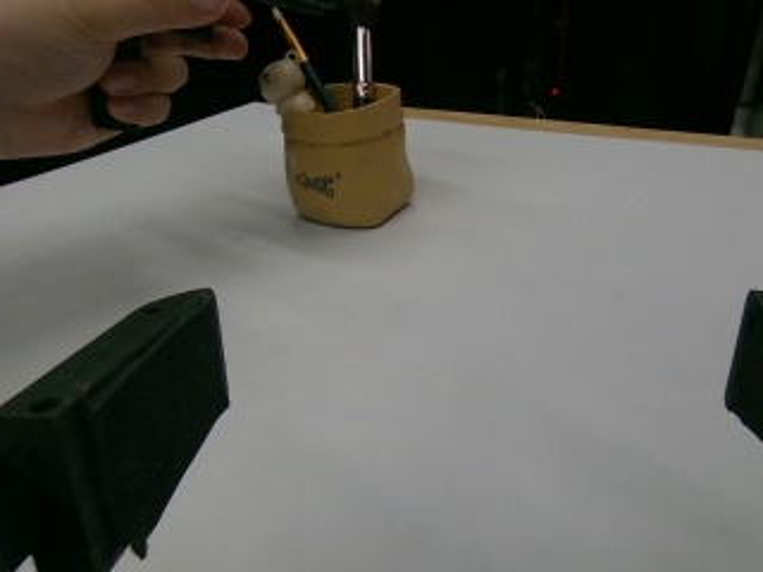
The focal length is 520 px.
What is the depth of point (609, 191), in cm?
34.3
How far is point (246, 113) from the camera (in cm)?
65.1
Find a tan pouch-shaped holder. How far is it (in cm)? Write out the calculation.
Position in the image: (349, 179)
Edge pixels: (287, 161), (404, 151)
Span in pixels = sqrt((404 - 287)**2 + (161 - 151)**2) = 117 px
Physical span ~ 7.4 cm
Distance = focal length * physical span / span in pixels = 520 * 7.4 / 117 = 32.9 cm
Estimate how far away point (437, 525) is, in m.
0.16
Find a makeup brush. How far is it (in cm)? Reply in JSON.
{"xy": [315, 82], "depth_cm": 31.9}
